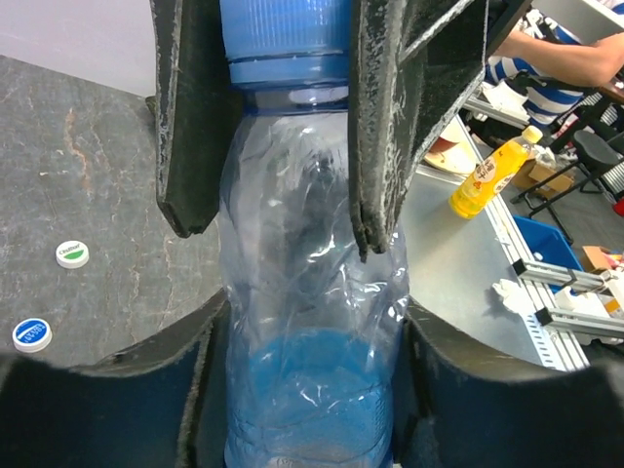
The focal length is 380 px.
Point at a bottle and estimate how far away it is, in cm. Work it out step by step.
Pixel: (492, 175)
Opposite edges: (455, 212), (538, 129)
Size in pixels = √((538 - 455)² + (212 - 129)²) = 117 px
Actual size ≈ 21.8 cm
Distance = focal length · actual size / size in pixels = 380 · 21.8 / 117 = 70.8 cm
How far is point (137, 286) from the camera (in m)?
0.454
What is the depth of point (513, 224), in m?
0.899
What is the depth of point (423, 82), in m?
0.103
